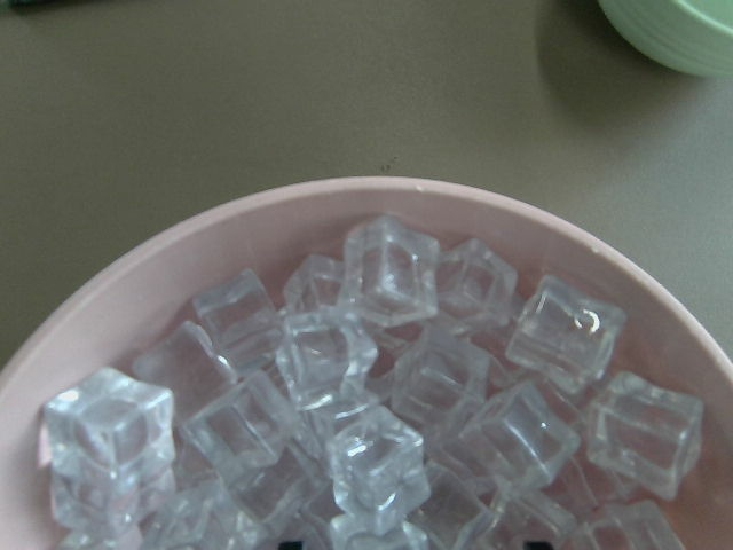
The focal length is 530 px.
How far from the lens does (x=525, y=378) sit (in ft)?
0.514

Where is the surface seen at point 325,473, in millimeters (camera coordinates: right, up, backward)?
(-13, -60, -159)

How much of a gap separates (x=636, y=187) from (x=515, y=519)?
0.539 feet

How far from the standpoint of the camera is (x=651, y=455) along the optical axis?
141mm

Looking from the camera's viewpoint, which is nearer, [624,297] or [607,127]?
[624,297]

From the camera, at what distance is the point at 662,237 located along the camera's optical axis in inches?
9.64

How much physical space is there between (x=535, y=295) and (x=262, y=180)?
133 millimetres

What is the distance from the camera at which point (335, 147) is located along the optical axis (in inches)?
9.41

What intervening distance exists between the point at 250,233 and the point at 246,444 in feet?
0.202

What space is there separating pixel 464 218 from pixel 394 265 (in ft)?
0.074

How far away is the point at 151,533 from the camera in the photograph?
0.485 ft

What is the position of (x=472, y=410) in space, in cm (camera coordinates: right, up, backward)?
(3.2, -4.2, -16.1)

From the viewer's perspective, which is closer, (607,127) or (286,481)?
(286,481)

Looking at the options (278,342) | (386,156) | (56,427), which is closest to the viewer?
(56,427)

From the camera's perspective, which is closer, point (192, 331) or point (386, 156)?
point (192, 331)

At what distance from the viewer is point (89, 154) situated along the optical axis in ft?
0.747

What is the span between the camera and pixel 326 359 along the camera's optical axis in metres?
0.152

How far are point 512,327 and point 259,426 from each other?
7.8 centimetres

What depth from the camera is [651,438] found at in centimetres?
14.1

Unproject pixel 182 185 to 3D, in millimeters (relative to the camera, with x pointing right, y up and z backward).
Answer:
(-80, 38, -229)

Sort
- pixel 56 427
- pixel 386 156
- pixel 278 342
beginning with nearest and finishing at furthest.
pixel 56 427, pixel 278 342, pixel 386 156

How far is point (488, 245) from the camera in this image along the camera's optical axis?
0.149m

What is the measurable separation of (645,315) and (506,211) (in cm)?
4.6
